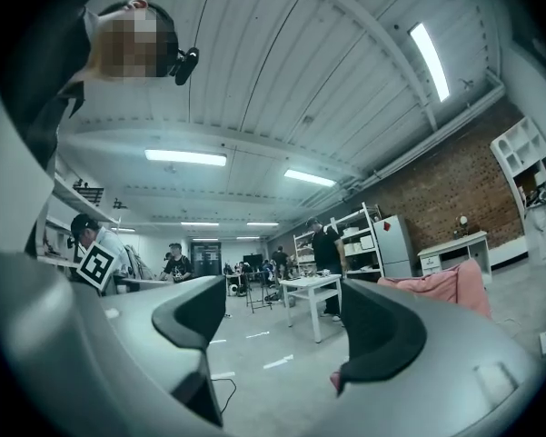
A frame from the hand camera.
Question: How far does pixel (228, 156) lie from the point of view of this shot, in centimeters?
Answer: 225.9 cm, roughly.

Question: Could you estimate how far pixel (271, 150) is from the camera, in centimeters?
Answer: Pixel (271, 150) sits about 198.6 cm away.

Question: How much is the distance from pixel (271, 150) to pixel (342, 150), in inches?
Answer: roughly 56.7 in

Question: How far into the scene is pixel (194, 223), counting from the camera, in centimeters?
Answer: Depth: 417.8 cm.

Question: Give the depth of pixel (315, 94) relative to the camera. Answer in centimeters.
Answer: Roughly 128.7 cm.

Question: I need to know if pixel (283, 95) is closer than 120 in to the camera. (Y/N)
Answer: Y

